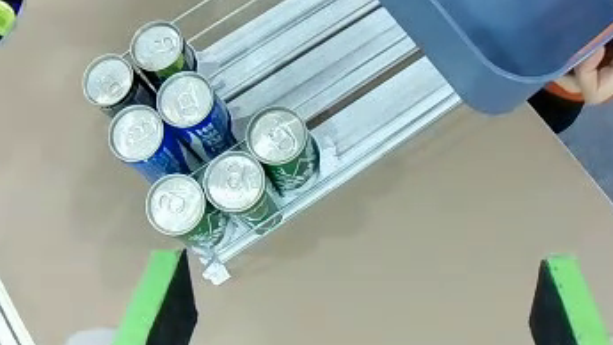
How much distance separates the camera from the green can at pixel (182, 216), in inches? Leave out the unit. 20.0
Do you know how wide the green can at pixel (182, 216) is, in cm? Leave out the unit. 4.8
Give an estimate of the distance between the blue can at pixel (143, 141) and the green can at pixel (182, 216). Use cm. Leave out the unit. 7.6
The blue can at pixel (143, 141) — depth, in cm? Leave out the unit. 53.3
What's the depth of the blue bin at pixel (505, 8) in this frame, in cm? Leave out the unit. 49.4
